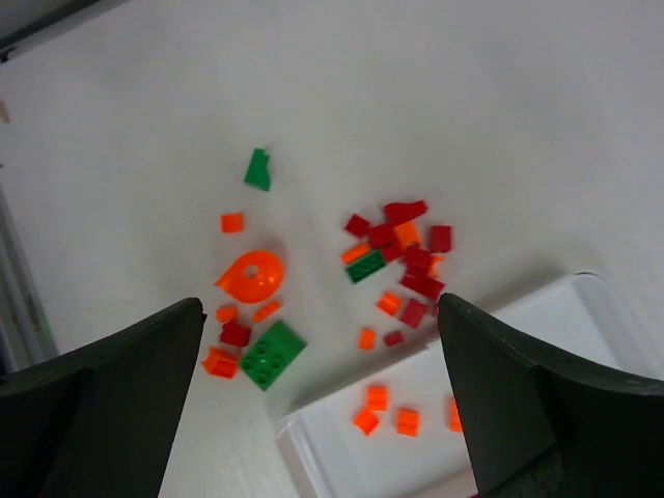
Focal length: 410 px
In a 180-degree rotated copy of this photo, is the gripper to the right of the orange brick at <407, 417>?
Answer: yes
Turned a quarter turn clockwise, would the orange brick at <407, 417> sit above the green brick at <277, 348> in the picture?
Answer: no
